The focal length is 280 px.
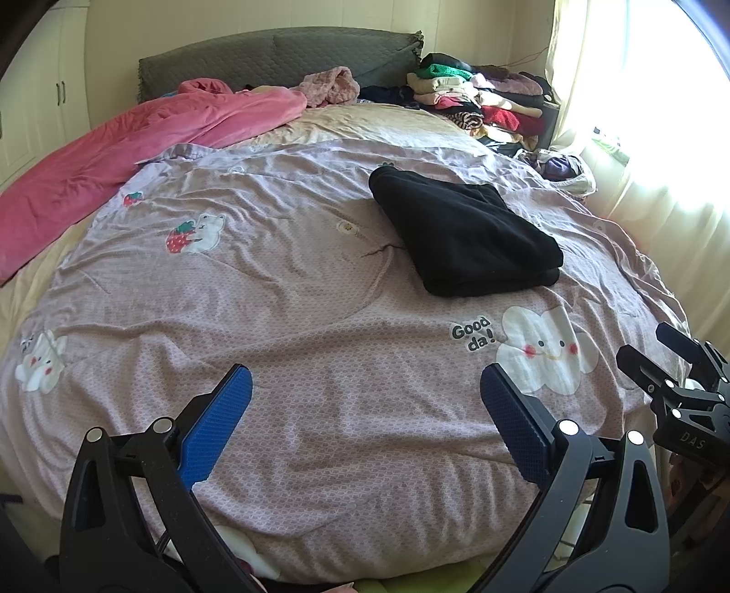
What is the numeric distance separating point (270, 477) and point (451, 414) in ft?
0.469

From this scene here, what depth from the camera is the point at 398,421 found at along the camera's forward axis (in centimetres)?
18.9

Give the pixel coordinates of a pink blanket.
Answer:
[128, 151]

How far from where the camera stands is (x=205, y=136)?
67.6 cm

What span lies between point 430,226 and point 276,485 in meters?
0.271

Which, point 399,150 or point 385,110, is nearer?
point 399,150

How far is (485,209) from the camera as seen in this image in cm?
31.4

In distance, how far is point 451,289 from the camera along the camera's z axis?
27.5cm

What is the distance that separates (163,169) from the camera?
54.9cm

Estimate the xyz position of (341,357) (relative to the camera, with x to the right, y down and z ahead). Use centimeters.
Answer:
(-1.8, 5.4, 22.0)

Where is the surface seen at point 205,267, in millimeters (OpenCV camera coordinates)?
(-183, -26, 287)

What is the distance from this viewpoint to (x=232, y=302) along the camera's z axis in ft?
0.834

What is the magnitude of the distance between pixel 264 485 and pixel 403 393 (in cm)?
12.5

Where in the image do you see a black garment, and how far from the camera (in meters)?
(466, 237), 0.271 meters

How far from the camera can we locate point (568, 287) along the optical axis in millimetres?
301

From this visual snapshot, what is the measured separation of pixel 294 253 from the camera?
319 mm

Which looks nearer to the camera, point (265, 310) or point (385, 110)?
point (265, 310)

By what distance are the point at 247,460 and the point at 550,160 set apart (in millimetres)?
1819

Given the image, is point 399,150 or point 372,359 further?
point 399,150

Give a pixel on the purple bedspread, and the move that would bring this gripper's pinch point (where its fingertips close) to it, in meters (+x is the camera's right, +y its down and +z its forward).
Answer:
[283, 292], offset (-0.080, -0.033, 0.140)
